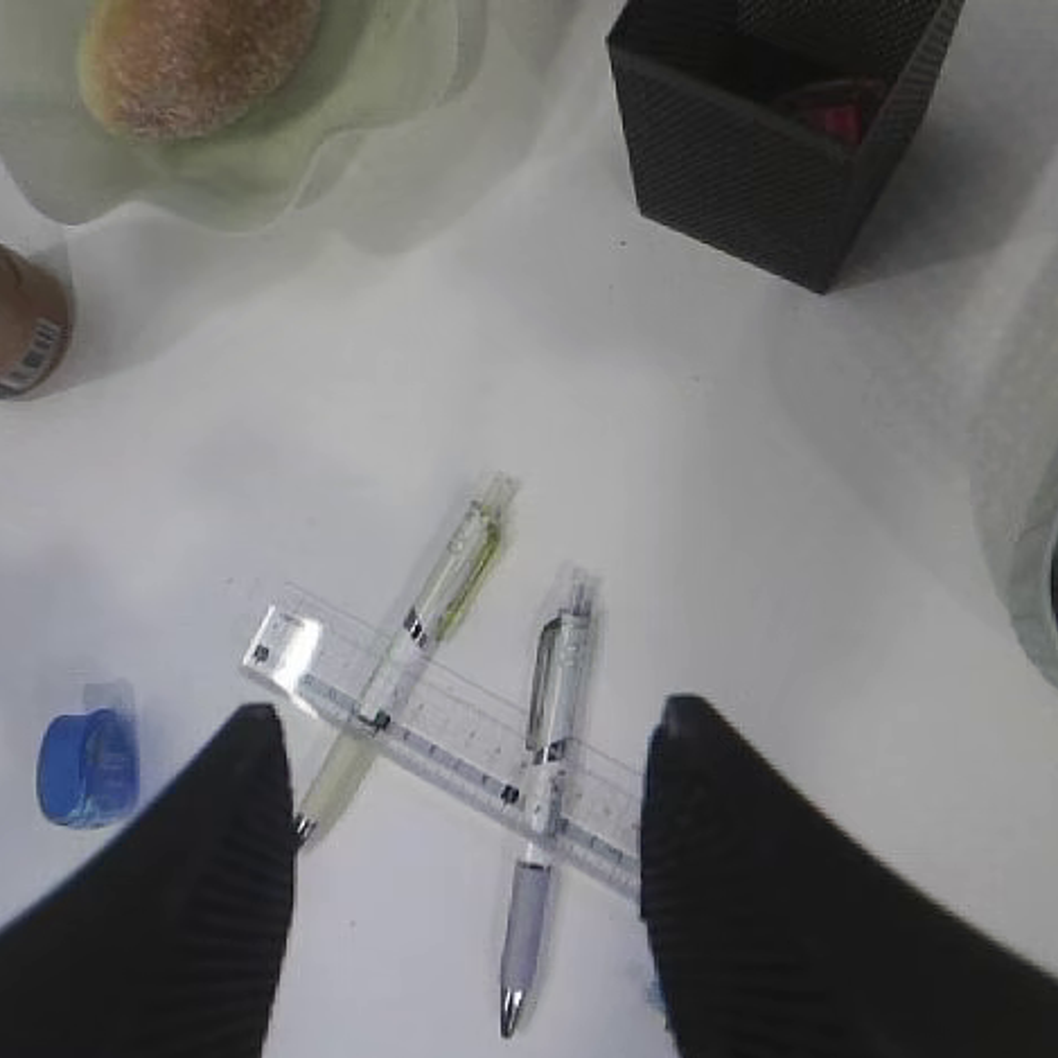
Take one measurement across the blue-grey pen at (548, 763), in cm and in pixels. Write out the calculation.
Actual size ≈ 13.8 cm
Edge pixels: (515, 1028), (568, 603)
Apparent size = √((568 − 515)² + (1028 − 603)²) = 428 px
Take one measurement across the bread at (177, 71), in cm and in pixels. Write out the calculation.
Actual size ≈ 7.5 cm
Edge pixels: (80, 71), (292, 71)
Apparent size = 292 − 80 = 212 px
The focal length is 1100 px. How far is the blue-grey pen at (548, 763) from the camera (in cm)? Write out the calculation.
Depth = focal length × actual size ÷ apparent size = 1100 × 13.8 ÷ 428 = 35.5 cm
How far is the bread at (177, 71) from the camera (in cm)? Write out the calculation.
Depth = focal length × actual size ÷ apparent size = 1100 × 7.5 ÷ 212 = 38.9 cm
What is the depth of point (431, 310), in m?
0.404
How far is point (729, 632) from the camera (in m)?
0.365
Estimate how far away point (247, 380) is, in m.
0.418
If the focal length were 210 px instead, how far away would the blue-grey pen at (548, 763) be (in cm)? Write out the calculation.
Depth = focal length × actual size ÷ apparent size = 210 × 13.8 ÷ 428 = 6.8 cm
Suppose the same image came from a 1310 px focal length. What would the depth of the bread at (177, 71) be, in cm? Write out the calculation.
Depth = focal length × actual size ÷ apparent size = 1310 × 7.5 ÷ 212 = 46.3 cm
